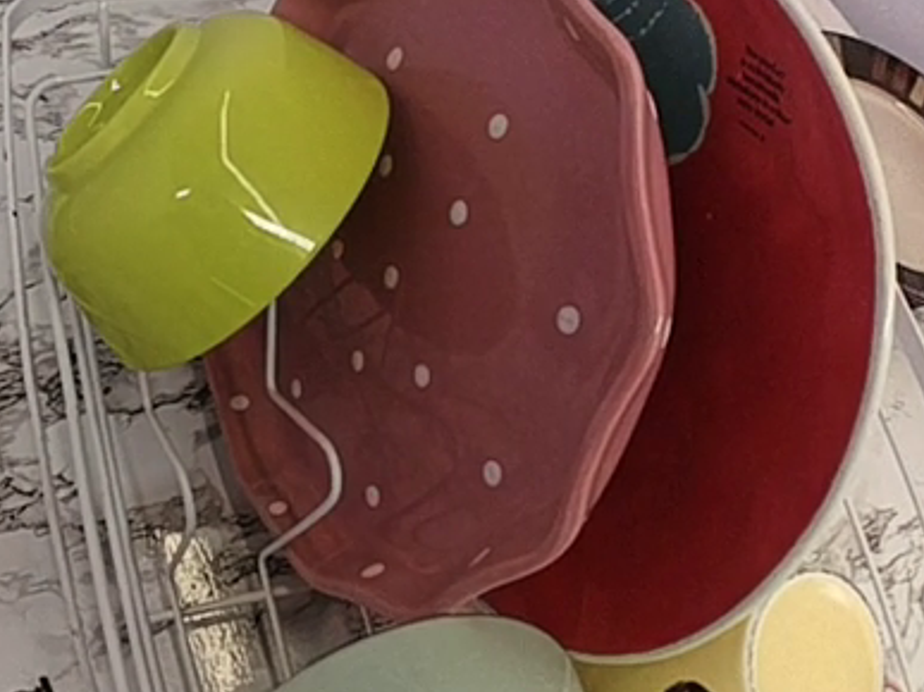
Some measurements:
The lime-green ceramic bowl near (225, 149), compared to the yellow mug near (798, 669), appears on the left side in the image.
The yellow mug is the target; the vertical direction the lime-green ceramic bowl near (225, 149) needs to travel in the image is down.
